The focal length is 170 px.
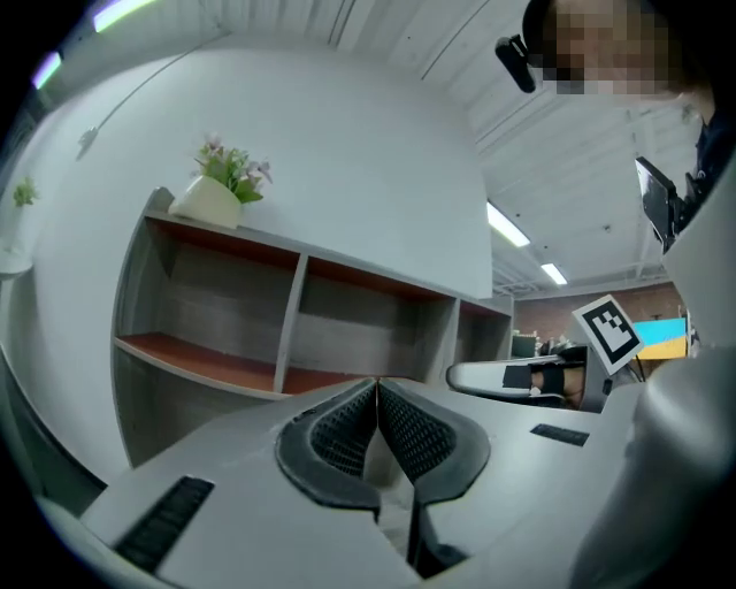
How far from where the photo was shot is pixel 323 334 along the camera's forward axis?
36.3cm

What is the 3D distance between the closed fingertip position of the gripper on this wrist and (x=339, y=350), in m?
0.282

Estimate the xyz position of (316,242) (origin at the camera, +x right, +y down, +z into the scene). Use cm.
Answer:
(-12.4, -11.7, 37.9)

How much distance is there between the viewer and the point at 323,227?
1.272 feet

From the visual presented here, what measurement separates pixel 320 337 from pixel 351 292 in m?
0.122

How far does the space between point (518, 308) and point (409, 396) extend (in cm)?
519.6

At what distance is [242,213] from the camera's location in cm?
32.1

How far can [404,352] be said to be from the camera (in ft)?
1.409

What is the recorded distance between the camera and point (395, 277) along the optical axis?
293mm

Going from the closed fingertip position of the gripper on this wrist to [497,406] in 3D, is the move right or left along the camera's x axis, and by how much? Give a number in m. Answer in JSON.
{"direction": "right", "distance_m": 0.046}

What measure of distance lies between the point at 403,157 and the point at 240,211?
0.542 meters

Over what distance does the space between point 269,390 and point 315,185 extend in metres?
0.450

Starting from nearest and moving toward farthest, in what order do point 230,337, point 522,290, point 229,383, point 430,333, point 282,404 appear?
point 282,404, point 229,383, point 230,337, point 430,333, point 522,290

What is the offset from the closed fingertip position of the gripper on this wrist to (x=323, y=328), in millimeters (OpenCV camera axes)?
(-111, 23, 254)

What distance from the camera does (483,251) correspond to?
61.2cm

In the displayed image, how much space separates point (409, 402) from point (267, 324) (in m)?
0.336

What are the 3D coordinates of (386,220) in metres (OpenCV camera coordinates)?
(0.043, -0.202, 0.456)

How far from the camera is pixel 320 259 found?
0.831 feet

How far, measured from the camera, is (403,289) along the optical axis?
35.4 cm

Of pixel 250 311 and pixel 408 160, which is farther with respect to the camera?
pixel 408 160

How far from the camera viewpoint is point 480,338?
1.664 feet

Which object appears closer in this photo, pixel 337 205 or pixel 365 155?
pixel 337 205

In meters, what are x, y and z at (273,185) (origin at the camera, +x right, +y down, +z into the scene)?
(-0.237, -0.261, 0.348)

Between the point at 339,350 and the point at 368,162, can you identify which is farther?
the point at 368,162

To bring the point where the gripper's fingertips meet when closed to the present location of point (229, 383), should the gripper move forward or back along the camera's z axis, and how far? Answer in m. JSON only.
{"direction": "forward", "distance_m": 0.074}

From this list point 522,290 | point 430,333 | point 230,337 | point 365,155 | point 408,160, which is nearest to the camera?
point 230,337

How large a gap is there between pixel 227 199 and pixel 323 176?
0.852ft
